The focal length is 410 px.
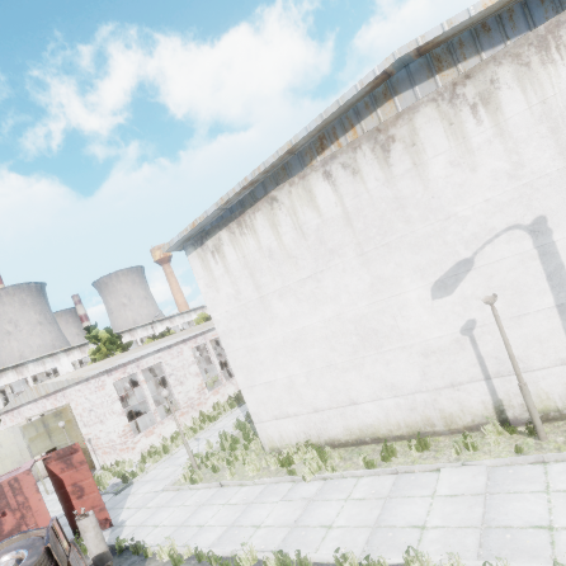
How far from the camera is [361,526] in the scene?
8021mm

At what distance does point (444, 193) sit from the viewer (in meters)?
10.1

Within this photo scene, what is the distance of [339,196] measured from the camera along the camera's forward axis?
36.8ft

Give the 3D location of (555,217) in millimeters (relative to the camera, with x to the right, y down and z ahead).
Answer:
(5612, -1285, 9153)

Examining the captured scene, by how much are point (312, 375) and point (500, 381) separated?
4.94m

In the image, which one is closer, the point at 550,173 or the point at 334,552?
the point at 334,552

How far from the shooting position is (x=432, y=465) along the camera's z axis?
921cm

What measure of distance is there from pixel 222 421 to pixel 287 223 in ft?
44.5

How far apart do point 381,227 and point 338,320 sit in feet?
9.14

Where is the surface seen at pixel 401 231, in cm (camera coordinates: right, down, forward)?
(290, -121, 1061)

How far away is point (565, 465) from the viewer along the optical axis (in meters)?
7.87

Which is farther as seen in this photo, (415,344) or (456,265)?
(415,344)

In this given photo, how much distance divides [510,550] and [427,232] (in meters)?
6.75

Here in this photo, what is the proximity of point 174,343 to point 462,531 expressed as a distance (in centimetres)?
2052

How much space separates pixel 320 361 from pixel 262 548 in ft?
17.7

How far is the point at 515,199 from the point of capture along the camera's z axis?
371 inches

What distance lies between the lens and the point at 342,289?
1156 cm

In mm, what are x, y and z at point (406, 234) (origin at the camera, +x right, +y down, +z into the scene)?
(3017, -1142, 10564)

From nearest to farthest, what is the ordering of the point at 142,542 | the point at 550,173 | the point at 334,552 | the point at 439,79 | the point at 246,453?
the point at 334,552 → the point at 550,173 → the point at 439,79 → the point at 142,542 → the point at 246,453

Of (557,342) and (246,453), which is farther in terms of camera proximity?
(246,453)

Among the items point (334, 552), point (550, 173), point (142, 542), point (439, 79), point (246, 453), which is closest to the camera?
point (334, 552)

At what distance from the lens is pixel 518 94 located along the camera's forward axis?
920 cm

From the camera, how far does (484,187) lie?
9.68m
